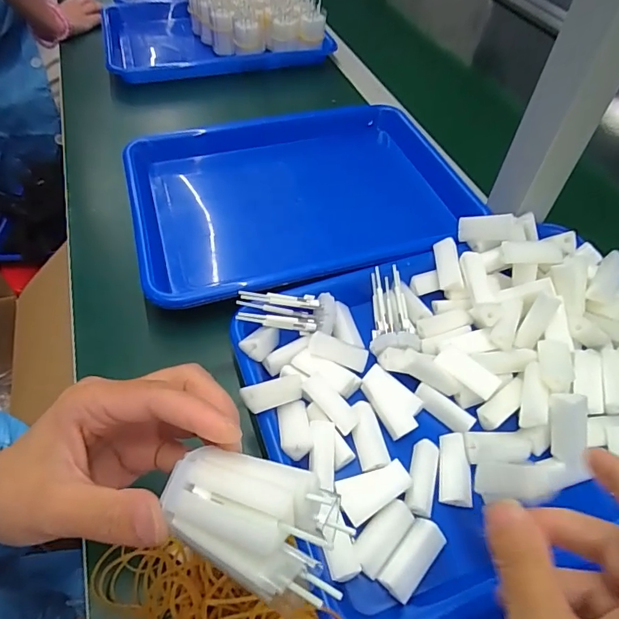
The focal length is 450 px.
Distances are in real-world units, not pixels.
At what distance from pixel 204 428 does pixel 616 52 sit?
1.206 feet

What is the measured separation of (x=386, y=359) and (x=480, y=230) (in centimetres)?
15.1

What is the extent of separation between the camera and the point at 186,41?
0.804 metres

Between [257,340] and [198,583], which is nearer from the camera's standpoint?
[198,583]

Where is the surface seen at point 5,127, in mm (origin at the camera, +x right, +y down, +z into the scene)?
(-607, -363, 910)

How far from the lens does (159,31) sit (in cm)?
79.3

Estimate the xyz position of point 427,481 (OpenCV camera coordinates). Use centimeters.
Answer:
(7.8, 11.4, 30.2)

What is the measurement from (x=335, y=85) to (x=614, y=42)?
1.449 feet

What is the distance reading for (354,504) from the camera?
0.931 feet

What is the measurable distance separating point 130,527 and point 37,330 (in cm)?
62.3

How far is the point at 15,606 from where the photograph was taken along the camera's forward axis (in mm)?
265

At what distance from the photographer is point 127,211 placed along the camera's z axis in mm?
501

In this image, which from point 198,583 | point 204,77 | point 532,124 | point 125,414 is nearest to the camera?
point 125,414

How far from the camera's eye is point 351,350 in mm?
349

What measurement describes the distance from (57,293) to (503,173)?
616mm

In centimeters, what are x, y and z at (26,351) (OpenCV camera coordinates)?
(-43.7, 6.4, 70.4)

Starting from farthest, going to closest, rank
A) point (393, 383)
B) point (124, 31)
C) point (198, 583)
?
point (124, 31) → point (393, 383) → point (198, 583)

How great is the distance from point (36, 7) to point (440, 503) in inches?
33.10

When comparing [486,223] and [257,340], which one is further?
[486,223]

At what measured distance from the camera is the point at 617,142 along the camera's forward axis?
101.2 centimetres

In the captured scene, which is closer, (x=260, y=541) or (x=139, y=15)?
(x=260, y=541)

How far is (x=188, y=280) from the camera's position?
0.404 meters

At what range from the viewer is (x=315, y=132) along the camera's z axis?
0.553m
